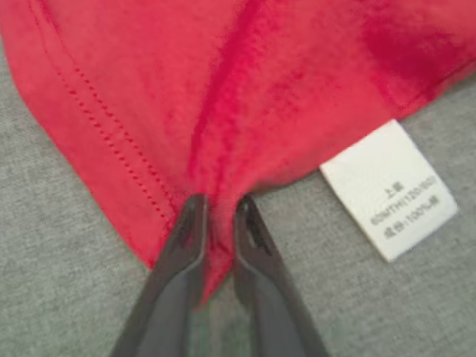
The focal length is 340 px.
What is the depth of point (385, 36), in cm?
10.3
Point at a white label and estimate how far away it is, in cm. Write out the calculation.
Location: (392, 191)
Edge pixels: (356, 143), (425, 237)
Size in pixels = sqrt((425 - 356)**2 + (237 - 143)**2) = 117 px
Real size ~ 3.2 cm
Distance = focal length * real size / size in pixels = 340 * 3.2 / 117 = 9.3 cm
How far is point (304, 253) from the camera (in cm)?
9.2
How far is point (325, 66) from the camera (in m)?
0.10
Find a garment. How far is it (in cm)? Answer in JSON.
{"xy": [214, 61], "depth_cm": 10.6}
